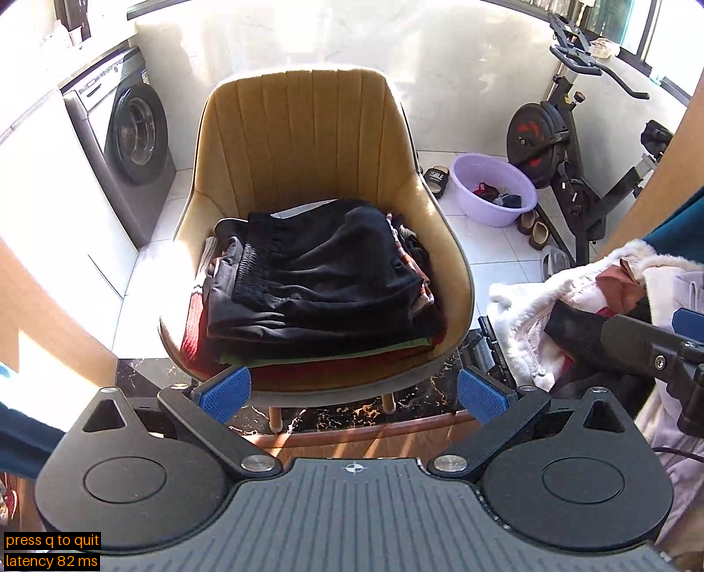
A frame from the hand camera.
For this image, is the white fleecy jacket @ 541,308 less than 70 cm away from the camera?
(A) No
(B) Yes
B
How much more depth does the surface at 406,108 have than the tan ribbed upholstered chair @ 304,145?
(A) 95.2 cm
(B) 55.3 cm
A
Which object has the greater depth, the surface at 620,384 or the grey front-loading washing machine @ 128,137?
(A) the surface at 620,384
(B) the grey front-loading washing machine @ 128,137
B
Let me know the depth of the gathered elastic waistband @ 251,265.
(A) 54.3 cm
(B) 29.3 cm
A
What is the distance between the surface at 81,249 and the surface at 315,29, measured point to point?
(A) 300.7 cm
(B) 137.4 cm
B
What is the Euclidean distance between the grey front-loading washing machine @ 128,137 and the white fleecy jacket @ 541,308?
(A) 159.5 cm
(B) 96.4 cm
A
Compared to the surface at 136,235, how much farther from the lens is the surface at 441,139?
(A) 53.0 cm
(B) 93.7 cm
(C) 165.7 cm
A
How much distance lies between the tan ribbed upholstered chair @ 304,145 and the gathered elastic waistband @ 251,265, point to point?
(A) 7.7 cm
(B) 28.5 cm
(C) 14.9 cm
B
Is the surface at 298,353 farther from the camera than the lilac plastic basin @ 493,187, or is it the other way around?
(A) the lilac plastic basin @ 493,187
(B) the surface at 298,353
A
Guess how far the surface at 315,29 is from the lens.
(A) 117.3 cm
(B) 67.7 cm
A
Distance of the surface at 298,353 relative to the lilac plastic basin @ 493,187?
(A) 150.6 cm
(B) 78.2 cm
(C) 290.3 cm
A
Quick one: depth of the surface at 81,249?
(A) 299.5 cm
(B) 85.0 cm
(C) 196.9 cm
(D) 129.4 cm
B
